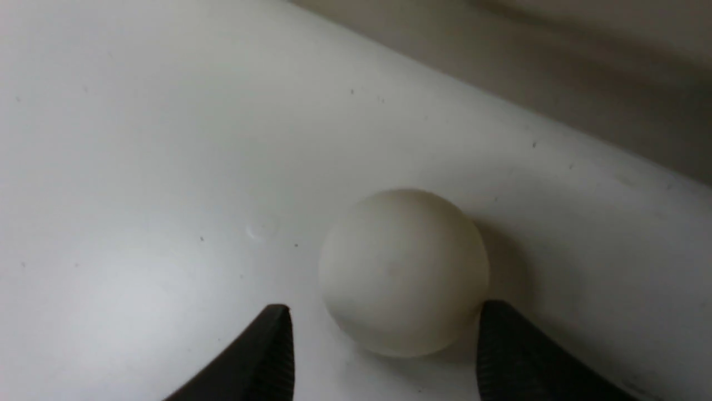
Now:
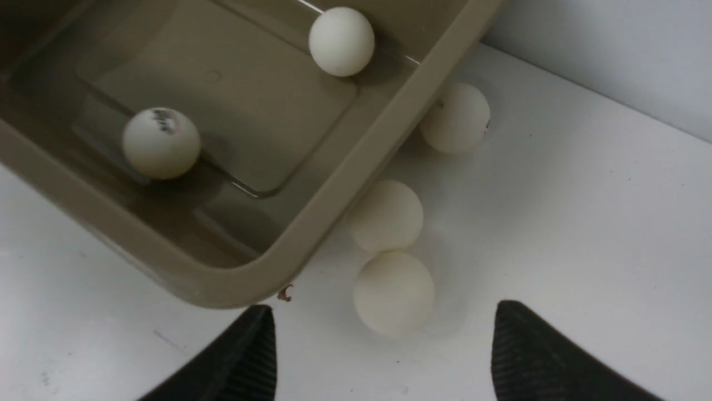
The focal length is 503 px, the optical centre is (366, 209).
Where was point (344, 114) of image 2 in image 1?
out of view
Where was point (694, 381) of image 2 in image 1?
out of view
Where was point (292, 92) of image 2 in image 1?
out of view
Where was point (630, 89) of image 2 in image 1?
out of view
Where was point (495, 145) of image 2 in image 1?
out of view
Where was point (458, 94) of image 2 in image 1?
out of view
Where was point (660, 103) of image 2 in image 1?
out of view
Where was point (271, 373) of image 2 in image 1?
on the gripper
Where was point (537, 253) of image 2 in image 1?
out of view
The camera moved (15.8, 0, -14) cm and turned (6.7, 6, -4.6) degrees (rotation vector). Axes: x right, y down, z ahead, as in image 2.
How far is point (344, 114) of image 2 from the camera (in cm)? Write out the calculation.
Same point in image 1: out of view, so can't triangulate
Depth ≈ 31.8 cm
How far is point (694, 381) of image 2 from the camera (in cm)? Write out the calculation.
Same point in image 1: out of view, so can't triangulate
Depth ≈ 25.3 cm
